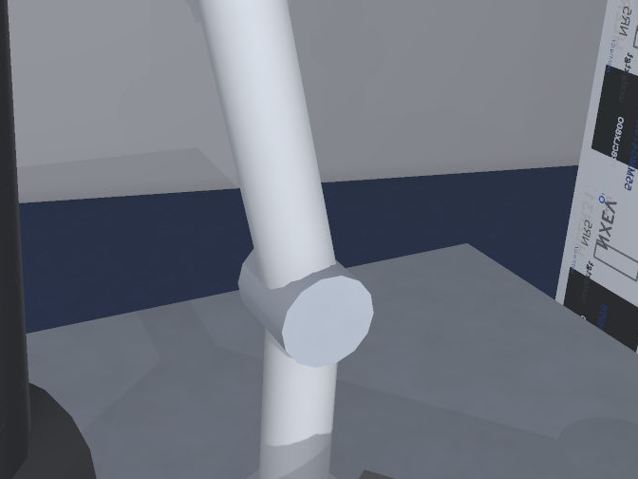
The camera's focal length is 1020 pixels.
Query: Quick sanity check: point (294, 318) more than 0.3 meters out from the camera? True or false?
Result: true
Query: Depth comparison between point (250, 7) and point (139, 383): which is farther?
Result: point (139, 383)
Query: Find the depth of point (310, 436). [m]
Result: 0.626 meters
